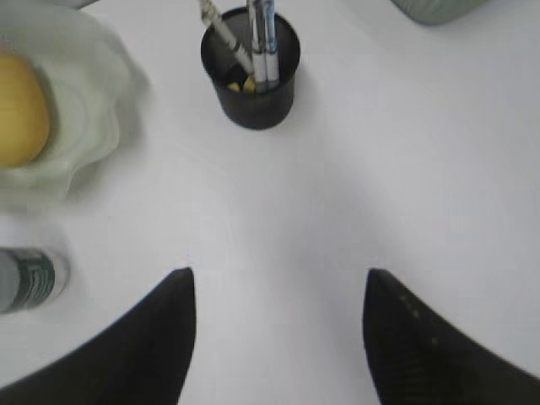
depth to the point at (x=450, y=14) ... 42.8 cm
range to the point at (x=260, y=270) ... 40.7 cm
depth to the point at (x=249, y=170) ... 42.4 cm
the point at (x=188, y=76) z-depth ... 44.2 cm
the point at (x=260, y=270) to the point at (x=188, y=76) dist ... 21.7 cm
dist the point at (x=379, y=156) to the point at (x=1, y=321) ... 40.4 cm
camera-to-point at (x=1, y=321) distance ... 40.3 cm
